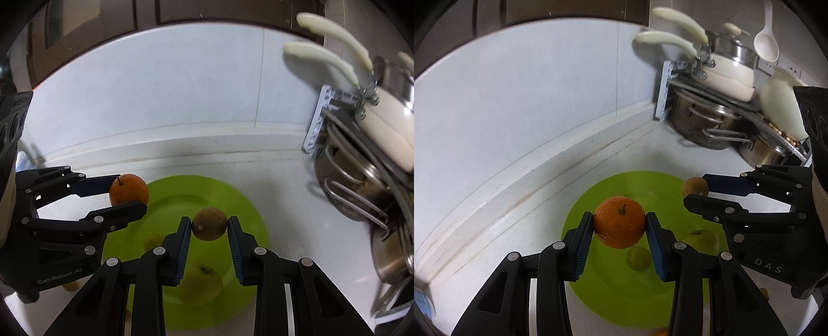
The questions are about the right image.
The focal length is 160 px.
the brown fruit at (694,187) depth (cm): 13.7
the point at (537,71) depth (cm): 15.0
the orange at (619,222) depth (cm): 10.1
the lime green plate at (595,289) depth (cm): 13.8
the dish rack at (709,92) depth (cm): 25.6
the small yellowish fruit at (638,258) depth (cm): 15.3
